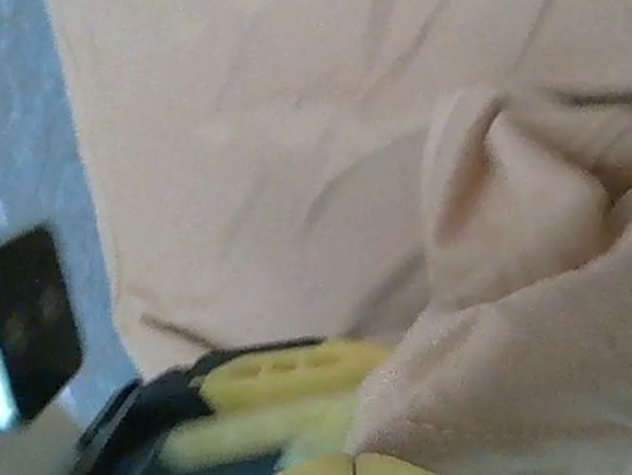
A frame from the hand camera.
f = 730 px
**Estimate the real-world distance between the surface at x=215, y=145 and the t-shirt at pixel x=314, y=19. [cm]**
10.0 centimetres.

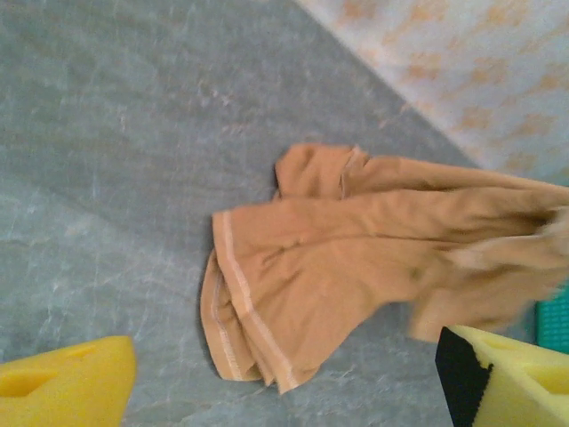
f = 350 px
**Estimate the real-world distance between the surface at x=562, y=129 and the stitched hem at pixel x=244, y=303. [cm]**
60.3 centimetres.

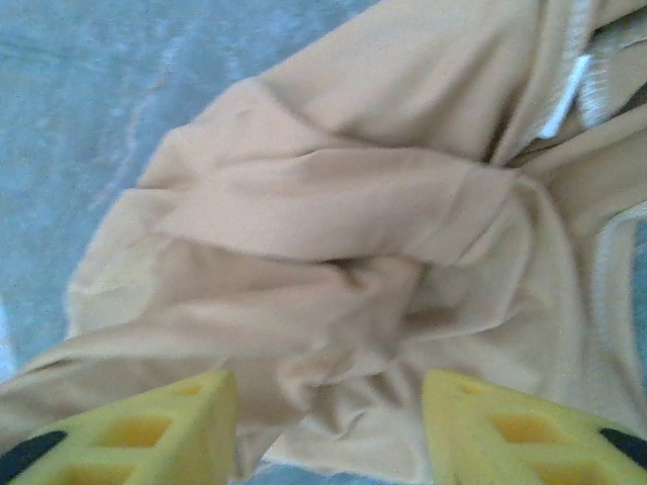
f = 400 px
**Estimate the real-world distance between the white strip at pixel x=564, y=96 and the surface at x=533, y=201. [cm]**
3.5 centimetres.

